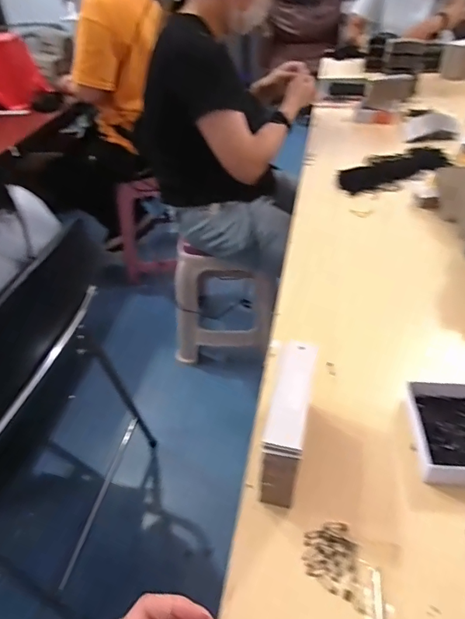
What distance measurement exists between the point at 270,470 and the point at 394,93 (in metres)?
1.25

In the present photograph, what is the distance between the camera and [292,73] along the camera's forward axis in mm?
1156

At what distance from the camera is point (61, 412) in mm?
1322

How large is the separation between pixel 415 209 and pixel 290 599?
27.20 inches

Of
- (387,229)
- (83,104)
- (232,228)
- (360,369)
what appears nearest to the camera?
(360,369)

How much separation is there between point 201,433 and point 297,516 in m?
0.85

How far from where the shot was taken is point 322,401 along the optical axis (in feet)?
1.65

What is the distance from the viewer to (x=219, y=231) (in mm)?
1153

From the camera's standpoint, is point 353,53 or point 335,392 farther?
point 353,53

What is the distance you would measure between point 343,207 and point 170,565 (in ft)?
3.12

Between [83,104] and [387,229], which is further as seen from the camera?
[83,104]

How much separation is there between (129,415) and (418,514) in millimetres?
946

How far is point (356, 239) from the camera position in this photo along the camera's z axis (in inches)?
29.96

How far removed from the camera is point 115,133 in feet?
5.06

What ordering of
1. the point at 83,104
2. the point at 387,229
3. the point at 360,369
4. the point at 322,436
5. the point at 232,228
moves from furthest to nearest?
1. the point at 83,104
2. the point at 232,228
3. the point at 387,229
4. the point at 360,369
5. the point at 322,436

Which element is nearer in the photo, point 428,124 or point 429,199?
point 429,199

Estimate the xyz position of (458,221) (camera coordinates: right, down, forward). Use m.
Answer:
(0.382, -0.149, 0.744)

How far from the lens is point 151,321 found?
1827 mm

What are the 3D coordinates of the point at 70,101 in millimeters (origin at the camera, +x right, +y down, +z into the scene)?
(-549, -708, 1487)

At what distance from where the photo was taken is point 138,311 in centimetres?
180.4

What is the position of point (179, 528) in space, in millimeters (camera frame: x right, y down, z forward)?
(-138, 565, 1154)

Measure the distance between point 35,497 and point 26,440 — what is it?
17.97 inches

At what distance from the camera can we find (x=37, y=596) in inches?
41.05
